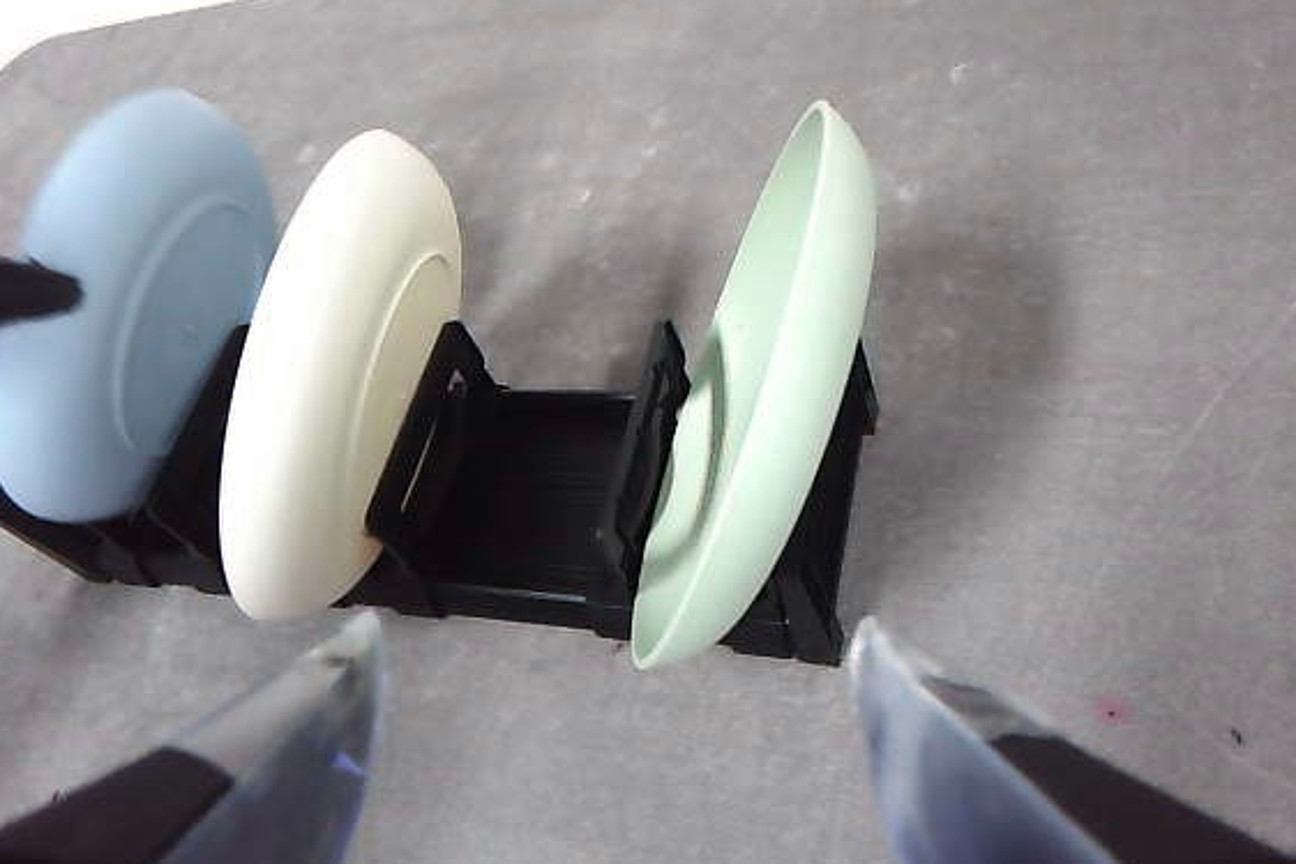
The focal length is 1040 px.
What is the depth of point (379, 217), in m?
0.355
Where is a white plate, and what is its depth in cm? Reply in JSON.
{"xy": [360, 293], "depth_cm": 34.5}
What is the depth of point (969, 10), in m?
0.565
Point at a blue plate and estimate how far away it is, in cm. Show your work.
Pixel: (151, 210)
Endpoints: (5, 489), (224, 118)
Size in the image = sqrt((224 - 5)^2 + (489 - 118)^2) = 431 px
Physical size ≈ 18.5 cm
Depth = focal length * physical size / size in the image = 1040 * 18.5 / 431 = 44.6 cm
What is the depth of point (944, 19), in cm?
56.8
